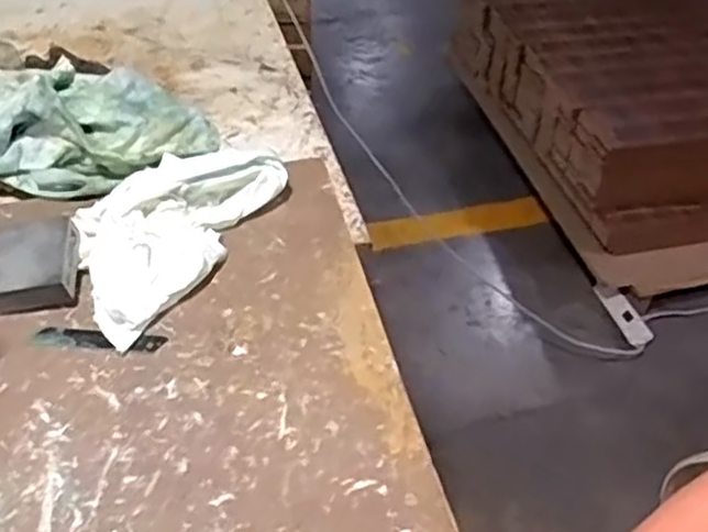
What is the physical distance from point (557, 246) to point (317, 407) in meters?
1.466

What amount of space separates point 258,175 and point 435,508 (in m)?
0.334

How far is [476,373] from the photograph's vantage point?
5.689 feet

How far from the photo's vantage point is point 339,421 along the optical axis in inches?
20.19

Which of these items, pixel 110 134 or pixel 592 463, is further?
pixel 592 463

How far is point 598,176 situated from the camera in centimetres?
172.7

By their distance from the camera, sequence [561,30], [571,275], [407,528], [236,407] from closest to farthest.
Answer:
1. [407,528]
2. [236,407]
3. [571,275]
4. [561,30]

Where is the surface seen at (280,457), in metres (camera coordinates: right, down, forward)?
(-0.048, 0.127, 0.491)

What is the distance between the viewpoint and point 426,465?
488mm

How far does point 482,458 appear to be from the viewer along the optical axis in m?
1.455

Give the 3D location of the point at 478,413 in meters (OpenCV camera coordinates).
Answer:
(0.295, 0.349, 1.752)

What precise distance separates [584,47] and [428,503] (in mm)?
1714

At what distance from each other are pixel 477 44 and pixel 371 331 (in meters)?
2.054

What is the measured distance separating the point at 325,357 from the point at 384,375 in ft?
0.152

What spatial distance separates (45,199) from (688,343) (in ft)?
5.090

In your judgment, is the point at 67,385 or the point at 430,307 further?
the point at 430,307

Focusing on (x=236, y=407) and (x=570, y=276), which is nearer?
(x=236, y=407)

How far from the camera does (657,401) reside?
1.577 meters

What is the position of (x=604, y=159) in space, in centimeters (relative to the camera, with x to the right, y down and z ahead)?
(57.4, -24.3, 170.3)

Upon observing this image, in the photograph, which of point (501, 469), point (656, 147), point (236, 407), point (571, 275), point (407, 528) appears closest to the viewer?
point (407, 528)

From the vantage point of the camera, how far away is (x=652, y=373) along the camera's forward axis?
5.249 ft

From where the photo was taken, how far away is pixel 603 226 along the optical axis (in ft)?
5.751

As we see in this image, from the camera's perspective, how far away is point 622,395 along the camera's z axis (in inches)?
63.88
